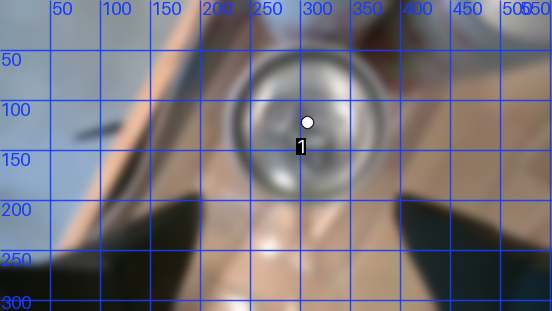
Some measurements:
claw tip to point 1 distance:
3.4 centimetres
